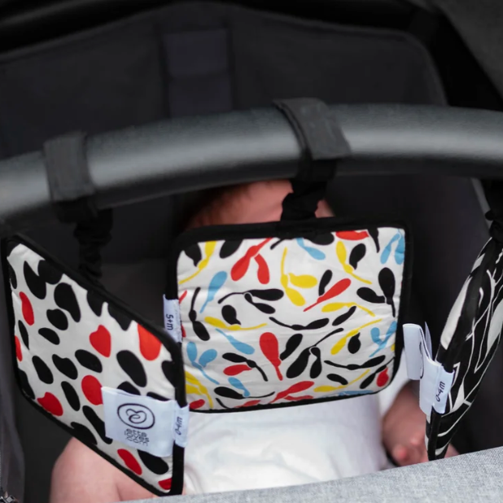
larger in reality the black and red dot pattern card or the white fabric tag at x=426, y=369: the black and red dot pattern card
distance the black and red dot pattern card at x=92, y=362 to the white fabric tag at x=426, y=369: 21.0 cm
